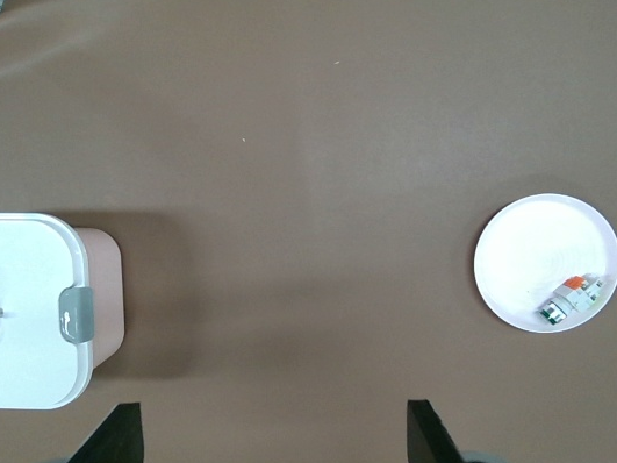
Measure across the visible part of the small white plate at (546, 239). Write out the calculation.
Actual span ≈ 18.3 cm
Opposite edges: (547, 194), (547, 332)
Span in pixels = 332 - 194 = 138 px
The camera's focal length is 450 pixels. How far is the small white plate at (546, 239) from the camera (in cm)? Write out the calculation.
Depth = focal length · actual span / span in pixels = 450 · 18.3 / 138 = 59.7 cm
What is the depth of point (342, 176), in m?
0.630
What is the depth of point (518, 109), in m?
0.596
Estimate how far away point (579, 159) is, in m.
0.592
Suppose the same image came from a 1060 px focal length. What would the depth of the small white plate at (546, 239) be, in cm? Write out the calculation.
Depth = focal length · actual span / span in pixels = 1060 · 18.3 / 138 = 140.6 cm
